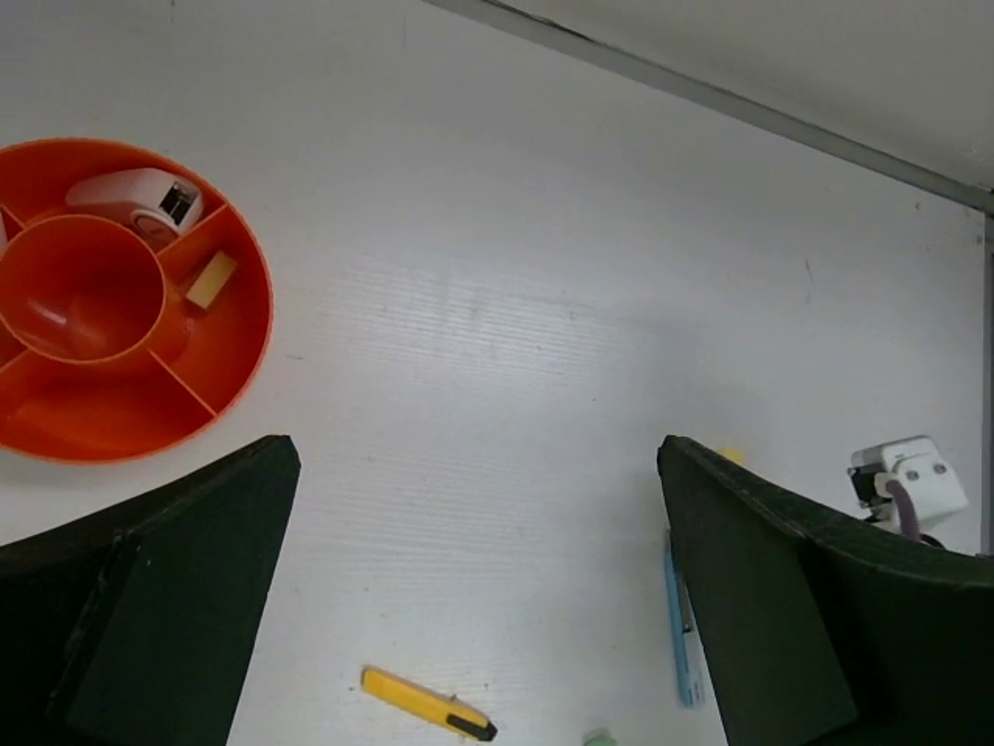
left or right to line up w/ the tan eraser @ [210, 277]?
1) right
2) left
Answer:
2)
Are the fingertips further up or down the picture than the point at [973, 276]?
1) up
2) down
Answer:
2)
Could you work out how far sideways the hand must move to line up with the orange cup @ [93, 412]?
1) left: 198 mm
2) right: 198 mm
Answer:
1)
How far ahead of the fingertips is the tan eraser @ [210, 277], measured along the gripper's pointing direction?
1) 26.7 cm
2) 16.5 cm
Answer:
2)
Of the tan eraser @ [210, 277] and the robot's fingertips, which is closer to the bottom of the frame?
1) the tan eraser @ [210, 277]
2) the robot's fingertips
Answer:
2)
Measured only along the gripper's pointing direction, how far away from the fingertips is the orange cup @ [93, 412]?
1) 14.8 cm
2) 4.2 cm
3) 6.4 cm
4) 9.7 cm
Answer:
4)
